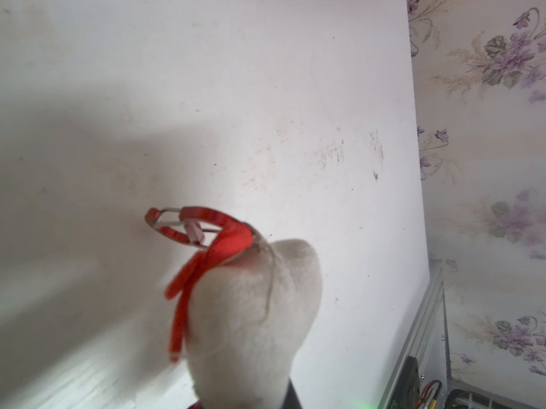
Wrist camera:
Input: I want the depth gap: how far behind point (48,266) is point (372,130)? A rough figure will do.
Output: about 21 centimeters
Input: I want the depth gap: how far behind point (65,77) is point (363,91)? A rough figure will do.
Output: about 19 centimeters
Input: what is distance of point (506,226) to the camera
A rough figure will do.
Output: about 49 centimeters
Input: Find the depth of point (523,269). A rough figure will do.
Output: about 50 centimeters
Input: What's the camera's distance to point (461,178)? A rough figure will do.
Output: about 50 centimeters
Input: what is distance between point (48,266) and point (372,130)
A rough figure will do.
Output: about 29 centimeters
